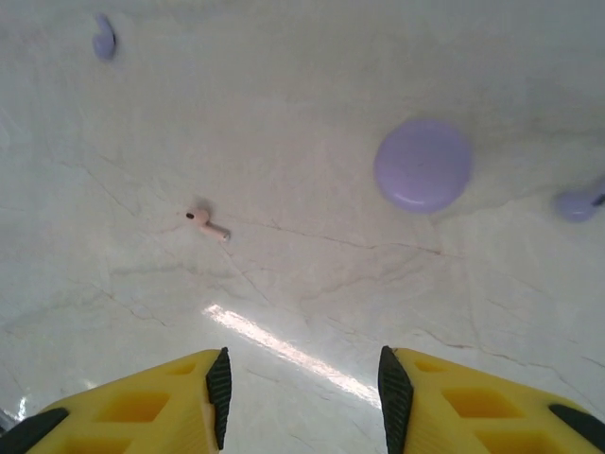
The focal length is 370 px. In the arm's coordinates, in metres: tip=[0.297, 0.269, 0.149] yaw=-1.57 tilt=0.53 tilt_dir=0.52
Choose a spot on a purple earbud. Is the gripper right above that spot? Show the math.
Purple earbud: pixel (577, 207)
Spot straight below the gripper: (366, 286)
Offset right in the picture ≈ 0.104 m
Offset up in the picture ≈ 0.043 m
Picture right, in the arm's axes = (cos(yaw), sin(yaw)) = (cos(-1.57), sin(-1.57)) = (0.001, -1.000)
Picture up, in the arm's axes = (-sin(yaw), cos(yaw)) = (1.000, 0.001)
Move = offset right × picture right + offset up × picture up = 0.104 × (0.001, -1.000) + 0.043 × (1.000, 0.001) = (0.043, -0.104) m
Goal = tip + move = (0.297, 0.269) + (0.043, -0.104) = (0.340, 0.165) m
Length of the move = √(0.043² + (-0.104)²) = 0.113 m
Lined up (within 0.02 m)? 0.113 ≥ 0.02, so no
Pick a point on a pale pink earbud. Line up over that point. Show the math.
Pale pink earbud: pixel (200, 217)
Spot straight below the gripper: (366, 286)
Offset right in the picture ≈ -0.107 m
Offset up in the picture ≈ 0.043 m
Picture right, in the arm's axes = (cos(yaw), sin(yaw)) = (cos(-1.57), sin(-1.57)) = (0.001, -1.000)
Picture up, in the arm's axes = (-sin(yaw), cos(yaw)) = (1.000, 0.001)
Move = offset right × picture right + offset up × picture up = -0.107 × (0.001, -1.000) + 0.043 × (1.000, 0.001) = (0.043, 0.107) m
Goal = tip + move = (0.297, 0.269) + (0.043, 0.107) = (0.340, 0.376) m
Length of the move = √(0.043² + 0.107²) = 0.115 m
Lined up before the move (within 0.02 m)? 0.115 ≥ 0.02, so no
